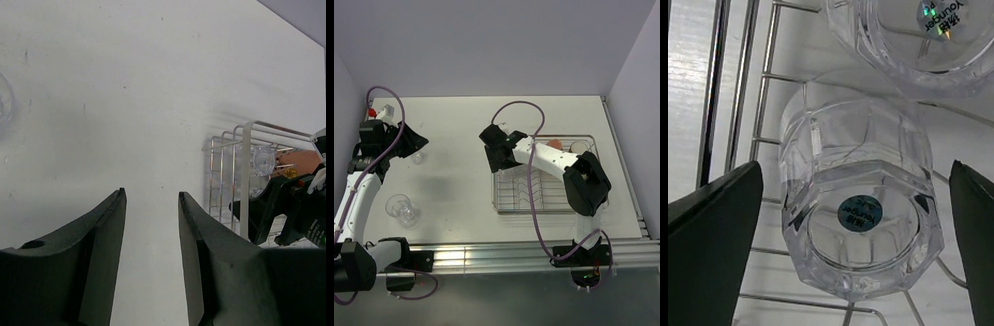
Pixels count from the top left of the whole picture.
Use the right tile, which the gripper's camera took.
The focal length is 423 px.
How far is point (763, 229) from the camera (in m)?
0.231
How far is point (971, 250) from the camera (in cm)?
12.2
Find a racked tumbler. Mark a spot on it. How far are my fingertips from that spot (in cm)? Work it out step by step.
Where the fingertips would meet: pixel (854, 174), depth ≈ 14.9 cm
Racked tumbler: pixel (859, 212), depth ≈ 12.1 cm
Forward = object depth - fingertip depth = 12.1 - 14.9 = -2.8 cm
Right of the fingertips ≈ 0.2 cm
Down from the fingertips ≈ 0.8 cm
Distance = √(forward² + right² + down²) = √((-2.8)² + 0.2² + 0.8²) = 2.9 cm
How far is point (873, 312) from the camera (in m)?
0.264
